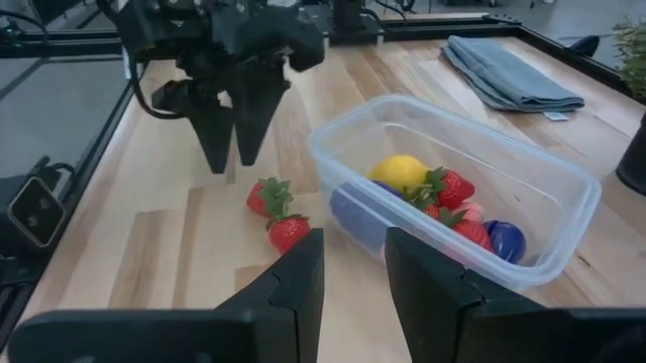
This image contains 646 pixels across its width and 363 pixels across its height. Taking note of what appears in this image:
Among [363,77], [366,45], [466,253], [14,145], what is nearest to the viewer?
[466,253]

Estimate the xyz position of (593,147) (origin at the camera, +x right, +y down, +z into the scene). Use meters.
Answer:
(0.325, -0.044, 0.393)

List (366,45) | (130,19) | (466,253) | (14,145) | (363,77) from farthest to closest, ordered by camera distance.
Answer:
(366,45) > (363,77) > (14,145) > (130,19) > (466,253)

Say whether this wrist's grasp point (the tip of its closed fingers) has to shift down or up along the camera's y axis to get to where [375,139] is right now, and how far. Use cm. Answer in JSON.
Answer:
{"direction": "up", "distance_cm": 6.1}

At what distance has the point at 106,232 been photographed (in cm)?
27.7

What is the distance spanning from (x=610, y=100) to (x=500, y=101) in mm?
184

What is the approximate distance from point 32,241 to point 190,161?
149 mm

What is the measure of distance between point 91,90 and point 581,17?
4587 millimetres

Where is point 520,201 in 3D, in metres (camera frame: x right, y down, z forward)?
(0.194, 0.017, 0.322)

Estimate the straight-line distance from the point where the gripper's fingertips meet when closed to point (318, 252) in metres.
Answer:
0.027

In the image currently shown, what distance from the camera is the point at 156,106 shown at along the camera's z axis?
319mm

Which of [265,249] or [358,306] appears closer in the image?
[358,306]

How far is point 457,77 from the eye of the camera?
1.764 feet

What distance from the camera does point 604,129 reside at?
425mm

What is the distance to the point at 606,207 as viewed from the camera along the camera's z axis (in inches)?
12.49

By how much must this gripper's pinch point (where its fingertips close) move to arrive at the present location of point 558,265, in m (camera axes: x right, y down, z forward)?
(0.111, 0.024, 0.060)

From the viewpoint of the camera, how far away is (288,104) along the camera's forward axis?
0.453 meters

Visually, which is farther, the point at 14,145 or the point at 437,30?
the point at 437,30

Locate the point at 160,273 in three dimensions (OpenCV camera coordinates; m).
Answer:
(-0.125, 0.069, 0.249)

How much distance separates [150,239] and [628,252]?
0.404 meters

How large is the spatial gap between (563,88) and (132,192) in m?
0.622

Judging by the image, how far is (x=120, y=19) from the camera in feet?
0.773

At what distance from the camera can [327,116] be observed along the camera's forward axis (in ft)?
1.410

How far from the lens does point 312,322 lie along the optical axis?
75 mm

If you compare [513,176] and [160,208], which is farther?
[160,208]

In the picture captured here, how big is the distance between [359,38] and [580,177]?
0.499 meters

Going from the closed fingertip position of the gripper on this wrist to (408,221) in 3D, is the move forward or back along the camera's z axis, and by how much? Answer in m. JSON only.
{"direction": "forward", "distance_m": 0.095}
